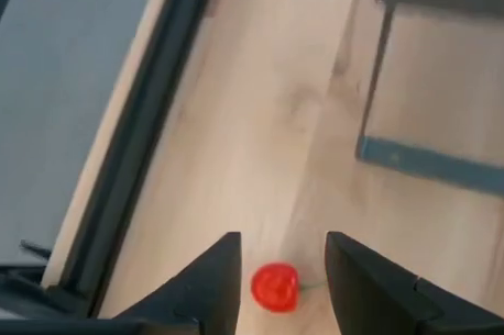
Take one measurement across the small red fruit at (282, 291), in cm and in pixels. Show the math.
Actual size ≈ 2.5 cm
Edge pixels: (272, 312), (295, 268)
Size in pixels = √((295 - 272)² + (312 - 268)²) = 50 px
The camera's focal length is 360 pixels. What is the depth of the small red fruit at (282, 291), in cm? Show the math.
Depth = focal length · actual size / size in pixels = 360 · 2.5 / 50 = 18.0 cm
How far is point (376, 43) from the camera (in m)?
0.207
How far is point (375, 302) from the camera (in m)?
0.073
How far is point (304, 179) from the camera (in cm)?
19.8
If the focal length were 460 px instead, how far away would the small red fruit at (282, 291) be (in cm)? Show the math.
Depth = focal length · actual size / size in pixels = 460 · 2.5 / 50 = 23.0 cm
